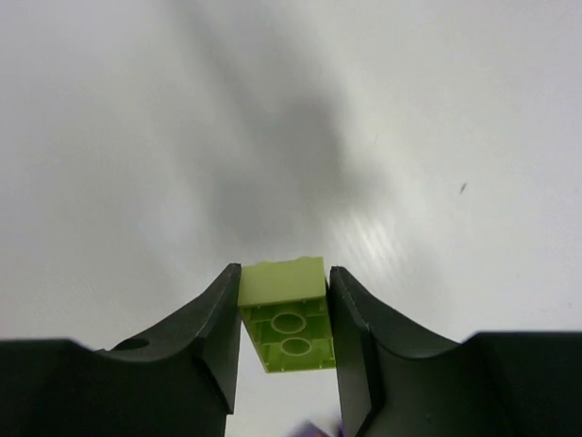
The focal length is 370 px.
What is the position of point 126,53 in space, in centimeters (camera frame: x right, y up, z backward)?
(-9.4, 9.5, -21.2)

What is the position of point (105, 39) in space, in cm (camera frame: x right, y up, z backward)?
(-10.6, 10.2, -21.1)

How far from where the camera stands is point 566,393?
0.101ft

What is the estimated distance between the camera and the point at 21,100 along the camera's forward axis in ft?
0.72

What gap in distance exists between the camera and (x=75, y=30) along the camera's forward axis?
21.1cm

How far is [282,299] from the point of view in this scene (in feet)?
0.41

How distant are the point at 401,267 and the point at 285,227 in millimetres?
77

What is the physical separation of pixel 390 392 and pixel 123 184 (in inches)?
8.38

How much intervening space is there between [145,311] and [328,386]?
13.4 cm

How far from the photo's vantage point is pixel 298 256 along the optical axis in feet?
0.77

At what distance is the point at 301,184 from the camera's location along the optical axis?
0.735ft

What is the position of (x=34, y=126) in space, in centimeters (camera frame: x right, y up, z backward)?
(-15.5, 5.5, -22.4)

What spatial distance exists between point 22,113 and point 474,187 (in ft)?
0.90

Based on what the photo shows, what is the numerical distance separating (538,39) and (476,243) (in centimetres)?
11.9

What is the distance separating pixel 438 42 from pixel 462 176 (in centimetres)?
7.7

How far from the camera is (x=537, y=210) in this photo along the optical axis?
0.725ft

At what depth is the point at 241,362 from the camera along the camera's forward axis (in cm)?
25.2

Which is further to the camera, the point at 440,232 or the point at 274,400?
the point at 274,400

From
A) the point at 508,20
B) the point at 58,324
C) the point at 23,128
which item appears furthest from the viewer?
the point at 58,324

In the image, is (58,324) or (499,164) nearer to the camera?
(499,164)

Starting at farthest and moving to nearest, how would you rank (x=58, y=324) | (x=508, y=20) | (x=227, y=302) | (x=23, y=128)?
(x=58, y=324), (x=23, y=128), (x=508, y=20), (x=227, y=302)

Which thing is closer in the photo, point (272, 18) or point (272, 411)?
point (272, 18)

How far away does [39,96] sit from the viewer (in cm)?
22.0
